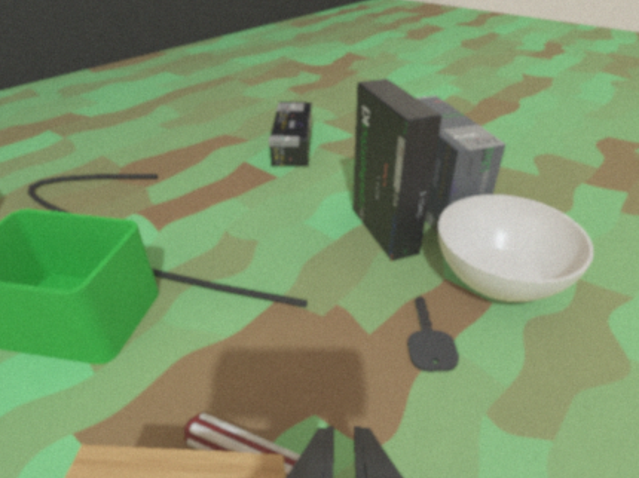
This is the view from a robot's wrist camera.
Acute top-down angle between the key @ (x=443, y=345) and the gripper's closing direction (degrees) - 88 degrees
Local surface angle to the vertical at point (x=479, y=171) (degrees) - 0 degrees
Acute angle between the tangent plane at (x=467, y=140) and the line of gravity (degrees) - 90 degrees
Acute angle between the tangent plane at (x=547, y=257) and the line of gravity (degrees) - 42 degrees
